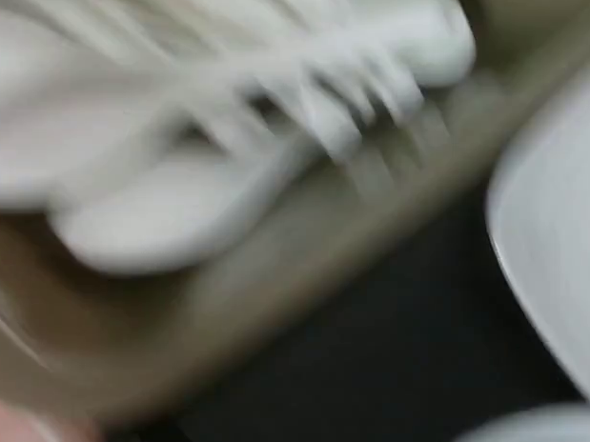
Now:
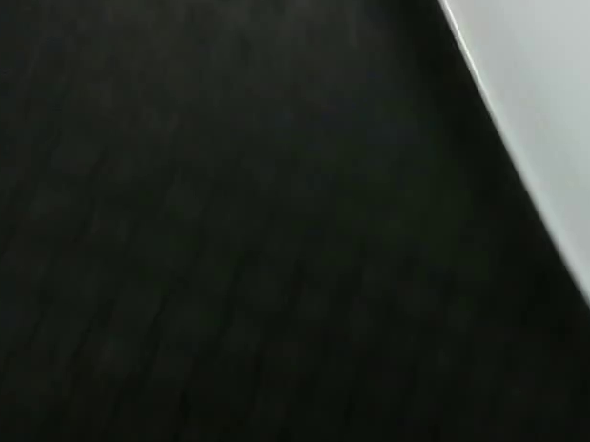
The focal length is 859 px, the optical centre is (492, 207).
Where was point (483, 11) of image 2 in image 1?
out of view
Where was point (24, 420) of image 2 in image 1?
out of view
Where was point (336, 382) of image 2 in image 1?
out of view
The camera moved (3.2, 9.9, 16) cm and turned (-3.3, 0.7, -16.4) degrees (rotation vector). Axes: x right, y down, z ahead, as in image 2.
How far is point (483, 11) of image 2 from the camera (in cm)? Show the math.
Match in image 1: out of view, so can't triangulate
Estimated depth ≈ 19.1 cm
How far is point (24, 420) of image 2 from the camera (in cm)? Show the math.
Match in image 1: out of view, so can't triangulate
Estimated depth ≈ 17.0 cm
